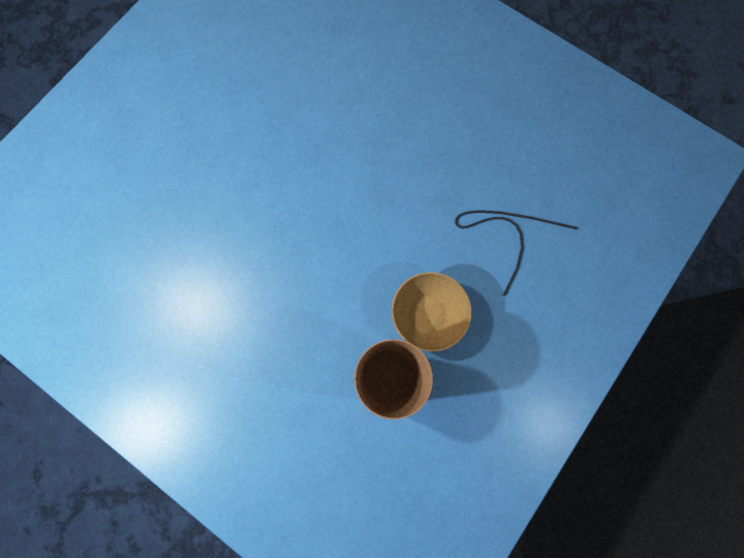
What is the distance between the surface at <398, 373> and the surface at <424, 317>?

92 mm

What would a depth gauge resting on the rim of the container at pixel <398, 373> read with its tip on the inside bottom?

137 mm

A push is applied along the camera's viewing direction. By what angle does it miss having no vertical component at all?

79 deg

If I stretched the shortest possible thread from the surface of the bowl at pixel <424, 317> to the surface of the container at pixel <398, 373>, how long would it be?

10 mm

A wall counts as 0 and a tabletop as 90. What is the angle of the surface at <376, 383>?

90 deg

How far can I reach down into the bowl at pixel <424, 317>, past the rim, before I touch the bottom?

48 mm

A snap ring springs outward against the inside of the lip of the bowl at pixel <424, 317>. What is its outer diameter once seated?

107 mm

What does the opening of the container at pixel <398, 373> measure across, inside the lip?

89 mm

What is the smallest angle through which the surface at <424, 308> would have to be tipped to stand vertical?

90 deg

